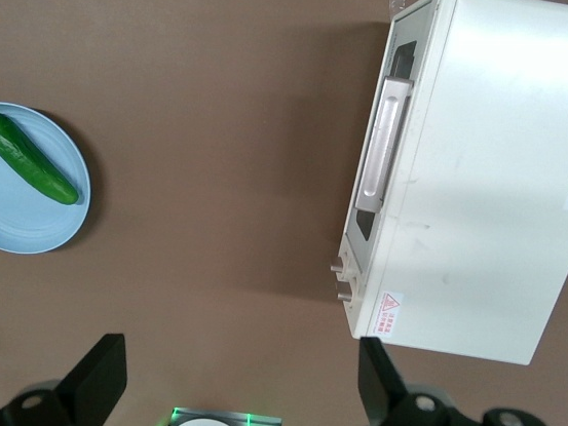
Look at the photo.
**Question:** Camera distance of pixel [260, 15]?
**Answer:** 52.0 centimeters from the camera.

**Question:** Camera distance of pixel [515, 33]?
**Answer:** 33.7 centimeters from the camera.

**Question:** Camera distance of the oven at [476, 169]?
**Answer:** 37.6 centimeters from the camera.

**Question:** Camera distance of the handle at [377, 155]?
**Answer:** 39.1 centimeters from the camera.

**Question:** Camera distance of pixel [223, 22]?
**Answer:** 52.2 centimeters from the camera.

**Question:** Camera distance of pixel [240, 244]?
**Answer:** 62.4 centimeters from the camera.

